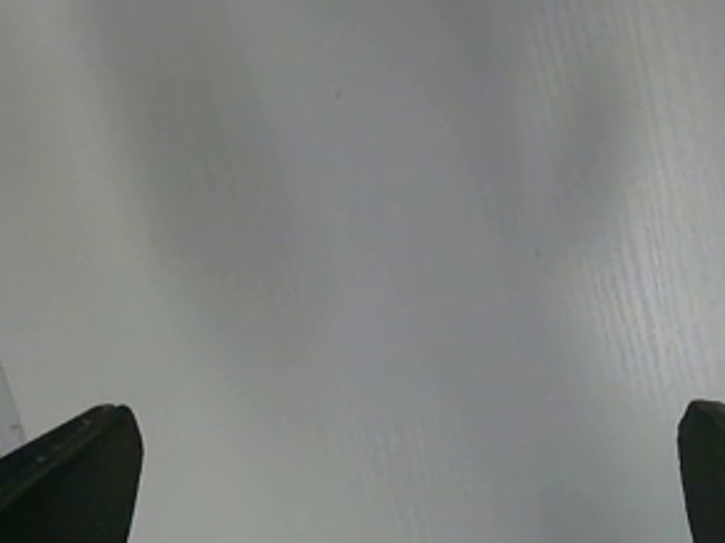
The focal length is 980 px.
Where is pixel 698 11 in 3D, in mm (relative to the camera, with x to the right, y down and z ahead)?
(96, -74, 277)

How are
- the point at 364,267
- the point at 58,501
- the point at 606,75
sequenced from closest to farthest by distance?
the point at 58,501 < the point at 606,75 < the point at 364,267

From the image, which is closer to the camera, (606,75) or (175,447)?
(606,75)

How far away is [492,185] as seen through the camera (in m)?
0.297

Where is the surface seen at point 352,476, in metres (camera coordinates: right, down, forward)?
(-0.003, 0.069, 0.325)

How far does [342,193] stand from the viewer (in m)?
0.304

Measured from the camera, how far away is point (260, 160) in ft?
1.005

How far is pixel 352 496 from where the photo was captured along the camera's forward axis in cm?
32.6

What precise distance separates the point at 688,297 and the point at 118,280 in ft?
0.598

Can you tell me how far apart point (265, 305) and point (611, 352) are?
0.365ft

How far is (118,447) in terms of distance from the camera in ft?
0.461

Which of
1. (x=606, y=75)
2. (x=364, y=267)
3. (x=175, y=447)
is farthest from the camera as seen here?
(x=175, y=447)

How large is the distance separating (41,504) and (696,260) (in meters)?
0.229

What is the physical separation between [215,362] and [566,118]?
137mm

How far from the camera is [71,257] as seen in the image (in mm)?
323

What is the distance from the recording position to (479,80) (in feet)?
0.954

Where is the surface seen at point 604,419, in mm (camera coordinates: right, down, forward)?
(77, 47, 307)

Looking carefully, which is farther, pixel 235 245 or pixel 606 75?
pixel 235 245

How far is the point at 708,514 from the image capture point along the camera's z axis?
5.18 inches

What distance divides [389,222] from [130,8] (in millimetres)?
103

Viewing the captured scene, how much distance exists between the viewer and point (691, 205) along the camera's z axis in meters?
0.289

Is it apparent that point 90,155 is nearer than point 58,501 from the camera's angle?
No

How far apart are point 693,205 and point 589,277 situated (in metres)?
0.038
